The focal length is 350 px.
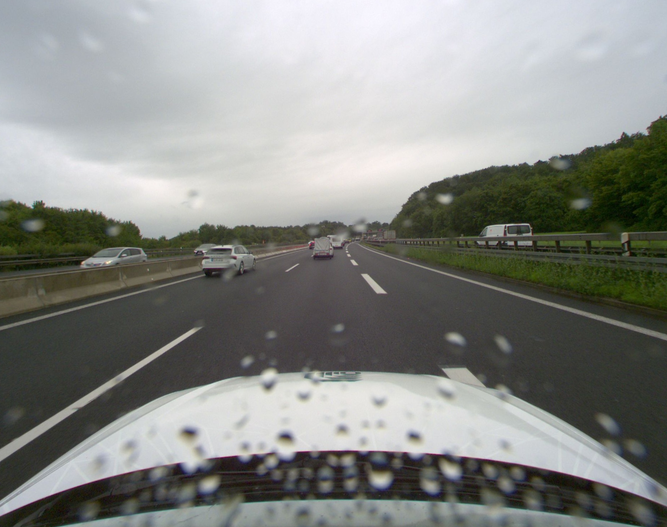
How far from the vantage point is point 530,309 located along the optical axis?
757cm

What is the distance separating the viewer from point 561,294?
9768 millimetres

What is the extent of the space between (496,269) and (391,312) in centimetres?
821

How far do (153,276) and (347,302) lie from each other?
31.3 ft

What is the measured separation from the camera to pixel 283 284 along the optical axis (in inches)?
493

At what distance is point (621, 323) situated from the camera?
6.21 m

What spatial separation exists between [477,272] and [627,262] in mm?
7525

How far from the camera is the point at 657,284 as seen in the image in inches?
285

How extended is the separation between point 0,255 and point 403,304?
99.1 feet

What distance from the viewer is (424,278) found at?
13562 millimetres

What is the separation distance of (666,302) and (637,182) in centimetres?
4659

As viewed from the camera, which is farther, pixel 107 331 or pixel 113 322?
pixel 113 322

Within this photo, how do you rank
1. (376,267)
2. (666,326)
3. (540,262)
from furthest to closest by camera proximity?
(376,267), (540,262), (666,326)

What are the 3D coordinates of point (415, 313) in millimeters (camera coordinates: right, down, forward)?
(1696, 1003, 7324)

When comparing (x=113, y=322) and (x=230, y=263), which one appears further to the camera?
(x=230, y=263)

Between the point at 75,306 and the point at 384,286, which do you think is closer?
the point at 75,306

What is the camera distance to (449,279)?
1334cm

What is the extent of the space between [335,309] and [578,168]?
219ft

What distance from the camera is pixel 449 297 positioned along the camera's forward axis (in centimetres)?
920

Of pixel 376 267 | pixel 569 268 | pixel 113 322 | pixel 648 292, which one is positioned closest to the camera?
pixel 113 322

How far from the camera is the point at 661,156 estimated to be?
1240 inches

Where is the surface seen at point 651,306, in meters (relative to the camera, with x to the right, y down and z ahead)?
(6.41, 0.83, 7.18)

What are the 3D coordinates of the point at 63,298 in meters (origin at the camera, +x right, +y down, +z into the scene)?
(-7.35, 0.93, 9.40)
